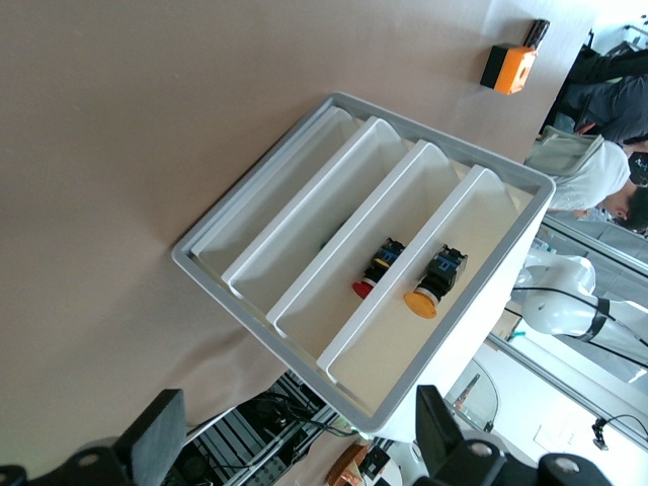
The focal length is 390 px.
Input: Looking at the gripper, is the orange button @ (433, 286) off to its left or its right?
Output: right
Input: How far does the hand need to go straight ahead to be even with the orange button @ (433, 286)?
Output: 10.2 in
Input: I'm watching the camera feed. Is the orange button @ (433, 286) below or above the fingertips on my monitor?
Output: above
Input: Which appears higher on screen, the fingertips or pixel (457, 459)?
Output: the fingertips
